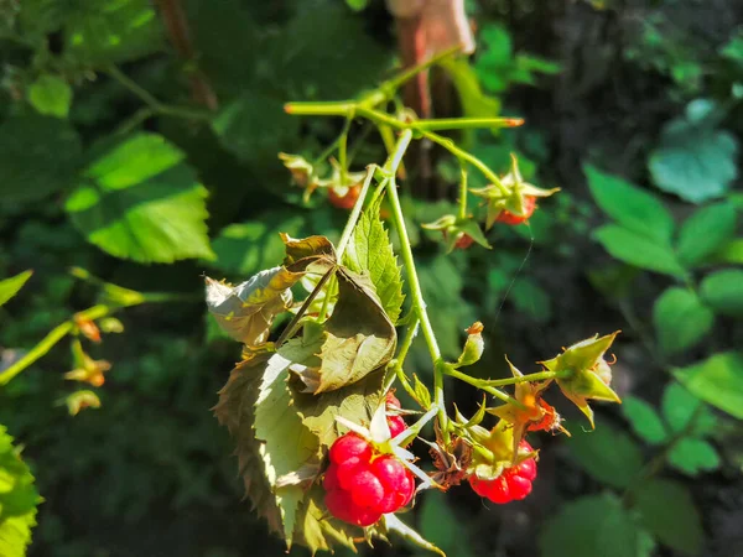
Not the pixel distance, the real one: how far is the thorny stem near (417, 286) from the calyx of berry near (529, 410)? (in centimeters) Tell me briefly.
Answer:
About 3.6cm apart.
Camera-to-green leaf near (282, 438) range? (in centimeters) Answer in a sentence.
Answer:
It's about 18.8cm away.
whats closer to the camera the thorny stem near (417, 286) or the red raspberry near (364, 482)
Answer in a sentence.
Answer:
The closer one is the red raspberry.
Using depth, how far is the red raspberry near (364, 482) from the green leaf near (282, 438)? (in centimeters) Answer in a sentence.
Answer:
The distance is about 2.2cm.
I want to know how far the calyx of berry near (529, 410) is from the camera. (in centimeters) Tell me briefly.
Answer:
Roughly 19.1cm from the viewpoint.
